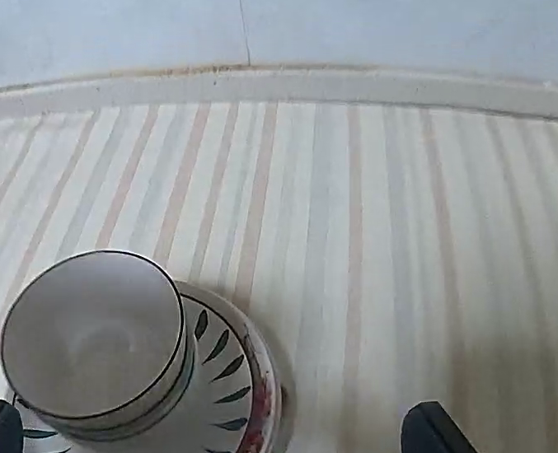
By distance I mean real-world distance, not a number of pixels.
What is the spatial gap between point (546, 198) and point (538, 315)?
0.462 ft

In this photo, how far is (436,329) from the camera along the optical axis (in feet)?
1.30

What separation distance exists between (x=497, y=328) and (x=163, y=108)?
44.9 cm

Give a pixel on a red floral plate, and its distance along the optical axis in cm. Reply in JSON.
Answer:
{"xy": [262, 413], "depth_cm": 33.0}

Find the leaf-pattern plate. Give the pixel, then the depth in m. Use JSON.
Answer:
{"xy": [205, 431], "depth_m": 0.326}

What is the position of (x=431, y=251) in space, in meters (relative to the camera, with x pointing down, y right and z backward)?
(0.021, 0.138, -0.446)

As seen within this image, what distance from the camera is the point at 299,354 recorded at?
1.282 feet

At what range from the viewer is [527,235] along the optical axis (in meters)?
0.45

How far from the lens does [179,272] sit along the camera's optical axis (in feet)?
1.47

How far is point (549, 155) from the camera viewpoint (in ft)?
1.69

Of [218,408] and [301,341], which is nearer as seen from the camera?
[218,408]

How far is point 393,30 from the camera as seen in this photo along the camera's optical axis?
1.678 ft

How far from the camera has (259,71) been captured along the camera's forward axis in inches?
22.27

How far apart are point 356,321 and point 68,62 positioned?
463mm

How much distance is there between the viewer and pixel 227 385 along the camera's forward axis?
34.4 centimetres

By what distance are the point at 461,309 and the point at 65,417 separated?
31.5 cm

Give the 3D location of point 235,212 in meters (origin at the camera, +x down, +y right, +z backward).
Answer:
(-0.014, -0.042, -0.490)

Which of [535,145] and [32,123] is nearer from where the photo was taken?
[535,145]

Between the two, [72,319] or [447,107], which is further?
[447,107]
